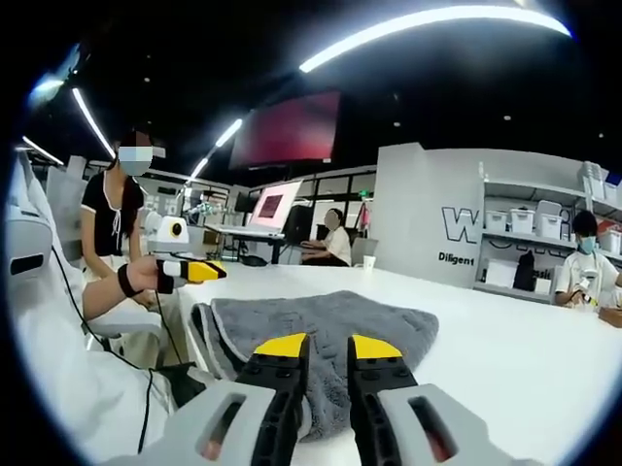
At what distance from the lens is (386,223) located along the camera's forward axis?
9.120 ft

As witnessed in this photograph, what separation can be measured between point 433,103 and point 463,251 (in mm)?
1820

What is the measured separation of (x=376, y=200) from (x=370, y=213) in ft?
0.688

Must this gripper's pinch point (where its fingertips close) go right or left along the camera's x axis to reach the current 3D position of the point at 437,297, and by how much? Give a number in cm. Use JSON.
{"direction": "right", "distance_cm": 39.8}

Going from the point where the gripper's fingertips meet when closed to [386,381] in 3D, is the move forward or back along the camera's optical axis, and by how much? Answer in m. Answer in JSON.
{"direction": "back", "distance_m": 0.069}

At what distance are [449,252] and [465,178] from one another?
1.021 metres

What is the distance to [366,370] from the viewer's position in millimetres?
68

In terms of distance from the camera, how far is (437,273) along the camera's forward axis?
2.274 meters

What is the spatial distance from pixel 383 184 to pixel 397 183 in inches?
8.27

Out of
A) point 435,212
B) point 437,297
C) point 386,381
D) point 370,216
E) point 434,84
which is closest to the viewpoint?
point 386,381

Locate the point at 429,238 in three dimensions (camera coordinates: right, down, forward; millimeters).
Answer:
(1402, -54, 2417)

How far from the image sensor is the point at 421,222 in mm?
2504

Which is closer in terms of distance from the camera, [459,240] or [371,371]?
[371,371]

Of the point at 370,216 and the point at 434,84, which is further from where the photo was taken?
the point at 370,216

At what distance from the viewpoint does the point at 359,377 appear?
63 millimetres

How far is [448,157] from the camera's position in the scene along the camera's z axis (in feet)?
7.513

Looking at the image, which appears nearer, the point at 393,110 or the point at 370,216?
the point at 393,110

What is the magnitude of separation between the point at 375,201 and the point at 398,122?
1.201 m

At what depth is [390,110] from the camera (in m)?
2.005

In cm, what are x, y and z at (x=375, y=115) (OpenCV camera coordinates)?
(67.6, -158.9, 213.9)

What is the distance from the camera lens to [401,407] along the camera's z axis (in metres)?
0.042

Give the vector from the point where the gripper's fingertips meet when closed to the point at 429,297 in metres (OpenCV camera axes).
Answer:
(0.366, 0.138, 0.503)

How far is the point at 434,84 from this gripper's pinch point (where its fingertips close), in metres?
2.450

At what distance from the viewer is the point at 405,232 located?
2.619m

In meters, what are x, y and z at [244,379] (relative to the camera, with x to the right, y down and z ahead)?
(-0.029, 0.052, 0.061)

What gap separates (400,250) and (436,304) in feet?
7.301

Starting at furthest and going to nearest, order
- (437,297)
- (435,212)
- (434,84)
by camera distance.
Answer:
(435,212) → (434,84) → (437,297)
